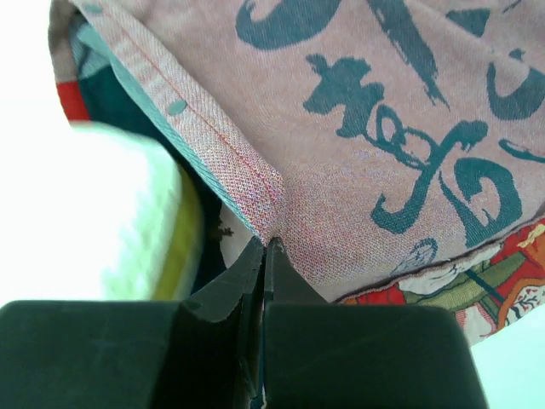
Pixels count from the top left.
- Which one is more in the foreground, the spot at pixel (45, 21) or the spot at pixel (235, 158)?
- the spot at pixel (235, 158)
- Which one is more in the foreground, the spot at pixel (236, 175) or the spot at pixel (276, 365)?
- the spot at pixel (276, 365)
- Which one is more in the foreground, the spot at pixel (17, 341) or the spot at pixel (234, 159)?
- the spot at pixel (17, 341)
- How far from the camera would you say the spot at pixel (241, 204) is? Give it in inches. No need to be exact.
- about 6 inches
- Checking: how far is the spot at pixel (276, 365) from the spot at pixel (236, 175)? Give it in inches. No need to be exact.
- about 5 inches
- What's the 3D distance the spot at pixel (241, 204) to the spot at pixel (235, 158)? Give it in inches. No need to be exact.
- about 1 inch
